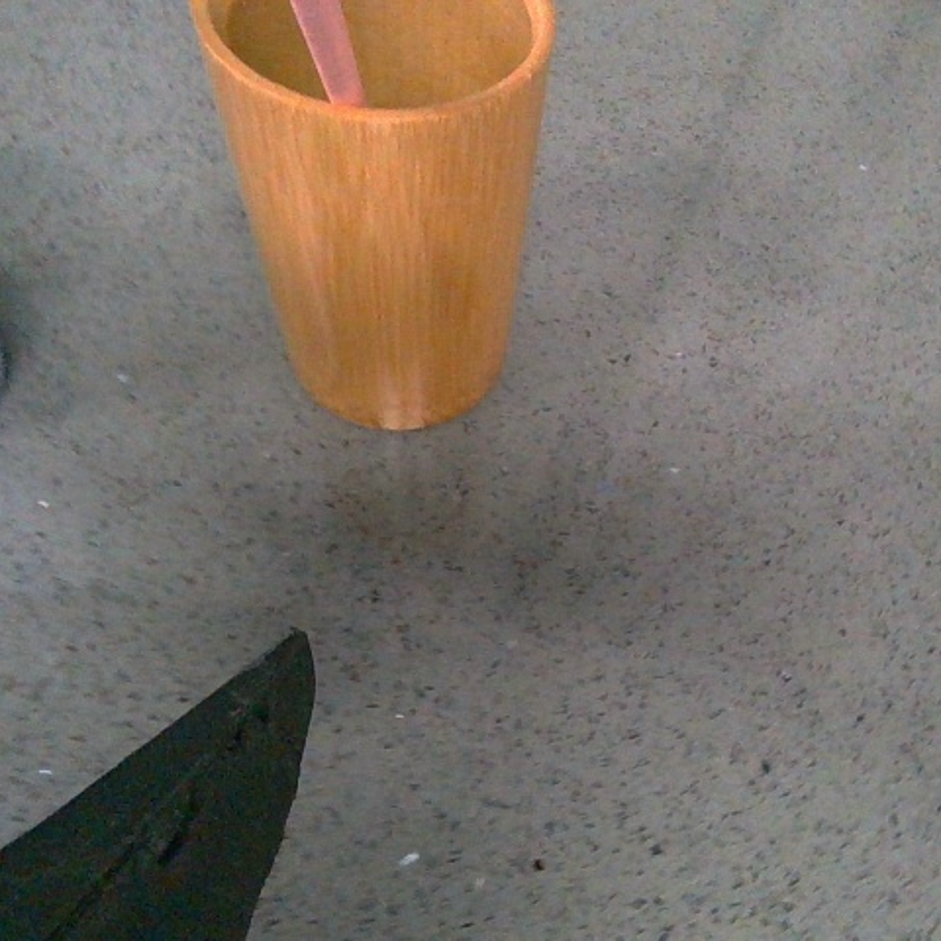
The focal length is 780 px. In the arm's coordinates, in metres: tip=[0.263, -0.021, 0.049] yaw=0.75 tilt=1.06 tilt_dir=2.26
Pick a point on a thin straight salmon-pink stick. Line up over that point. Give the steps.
Thin straight salmon-pink stick: at (346, 93)
Where the gripper would land: (520, 806)
Gap right in the picture ≈ -0.052 m
Gap up in the picture ≈ 0.114 m
Picture right, in the arm's axes = (cos(yaw), sin(yaw)) = (cos(0.75), sin(0.75)) = (0.732, 0.682)
Picture up, in the arm's axes = (-sin(yaw), cos(yaw)) = (-0.682, 0.732)
Move = gap right × picture right + gap up × picture up = -0.052 × (0.732, 0.682) + 0.114 × (-0.682, 0.732) = (-0.116, 0.048) m
Target = tip + move = (0.263, -0.021) + (-0.116, 0.048) = (0.147, 0.027) m
Length of the move = √((-0.116)² + 0.048²) = 0.126 m
Already lined up (within 0.02 m)? 0.126 ≥ 0.02, so no
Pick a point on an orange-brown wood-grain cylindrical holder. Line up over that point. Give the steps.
Orange-brown wood-grain cylindrical holder: at (389, 204)
Where the gripper would land: (520, 806)
Gap right in the picture ≈ -0.045 m
Gap up in the picture ≈ 0.114 m
Picture right, in the arm's axes = (cos(yaw), sin(yaw)) = (cos(0.75), sin(0.75)) = (0.732, 0.682)
Picture up, in the arm's axes = (-sin(yaw), cos(yaw)) = (-0.682, 0.732)
Move = gap right × picture right + gap up × picture up = -0.045 × (0.732, 0.682) + 0.114 × (-0.682, 0.732) = (-0.111, 0.053) m
Target = tip + move = (0.263, -0.021) + (-0.111, 0.053) = (0.152, 0.032) m
Length of the move = √((-0.111)² + 0.053²) = 0.123 m
Already lined up (within 0.02 m)? 0.123 ≥ 0.02, so no
